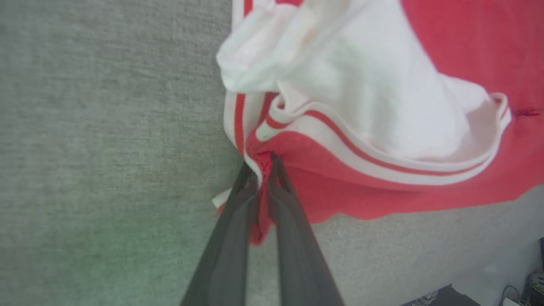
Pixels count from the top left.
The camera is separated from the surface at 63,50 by 6cm.
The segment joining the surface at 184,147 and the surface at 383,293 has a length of 20cm.
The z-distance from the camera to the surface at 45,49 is 6cm.
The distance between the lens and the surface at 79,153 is 7cm.
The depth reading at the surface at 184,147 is 8cm.
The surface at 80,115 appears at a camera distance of 7cm.
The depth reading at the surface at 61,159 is 7cm.
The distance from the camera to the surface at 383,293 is 17cm.
